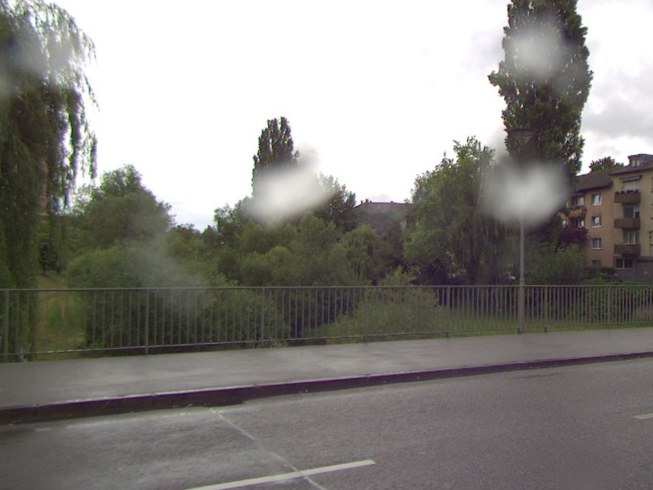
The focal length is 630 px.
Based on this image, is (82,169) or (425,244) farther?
(425,244)

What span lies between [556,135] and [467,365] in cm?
5644

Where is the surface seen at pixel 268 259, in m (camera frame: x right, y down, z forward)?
(-5.54, 1.42, 64.36)

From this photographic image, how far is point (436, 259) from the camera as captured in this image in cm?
7267

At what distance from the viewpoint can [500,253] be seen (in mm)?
60261

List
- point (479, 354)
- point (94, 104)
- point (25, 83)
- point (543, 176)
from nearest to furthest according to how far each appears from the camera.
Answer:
point (479, 354), point (25, 83), point (94, 104), point (543, 176)

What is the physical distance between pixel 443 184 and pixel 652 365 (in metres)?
54.9

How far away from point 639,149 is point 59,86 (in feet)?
221

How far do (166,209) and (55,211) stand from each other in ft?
201

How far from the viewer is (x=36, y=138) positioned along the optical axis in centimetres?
1537

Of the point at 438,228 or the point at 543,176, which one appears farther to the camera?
the point at 438,228

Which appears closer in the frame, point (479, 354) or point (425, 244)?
point (479, 354)

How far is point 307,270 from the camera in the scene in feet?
195

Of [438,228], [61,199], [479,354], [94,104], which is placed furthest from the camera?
[438,228]

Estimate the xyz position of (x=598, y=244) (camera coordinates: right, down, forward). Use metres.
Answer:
(33.24, -0.06, 73.22)

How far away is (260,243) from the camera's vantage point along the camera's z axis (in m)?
72.7

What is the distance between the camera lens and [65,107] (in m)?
15.7

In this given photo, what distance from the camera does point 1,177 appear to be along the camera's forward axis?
47.3 feet

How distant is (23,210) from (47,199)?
5.48 ft

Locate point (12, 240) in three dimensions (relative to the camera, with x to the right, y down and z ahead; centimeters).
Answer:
(-722, -10, 1591)

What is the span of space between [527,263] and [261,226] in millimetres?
30234

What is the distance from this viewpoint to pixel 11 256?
15445 mm

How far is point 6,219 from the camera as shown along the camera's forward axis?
47.8ft
